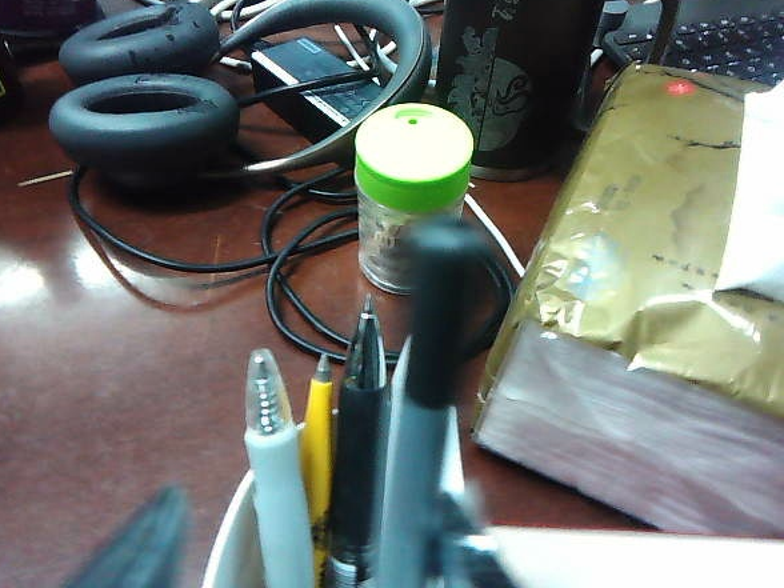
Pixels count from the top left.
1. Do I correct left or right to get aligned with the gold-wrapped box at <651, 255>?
Right.
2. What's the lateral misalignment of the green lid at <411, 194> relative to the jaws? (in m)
0.024 m to the right.
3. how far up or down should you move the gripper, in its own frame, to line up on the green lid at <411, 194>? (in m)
0.023 m down.
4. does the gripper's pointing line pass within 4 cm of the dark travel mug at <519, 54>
No.
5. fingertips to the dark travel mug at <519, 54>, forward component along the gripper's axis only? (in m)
0.261 m.
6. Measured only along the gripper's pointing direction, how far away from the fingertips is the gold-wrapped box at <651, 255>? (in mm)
105 mm.
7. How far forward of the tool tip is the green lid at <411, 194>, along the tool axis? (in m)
0.165 m.
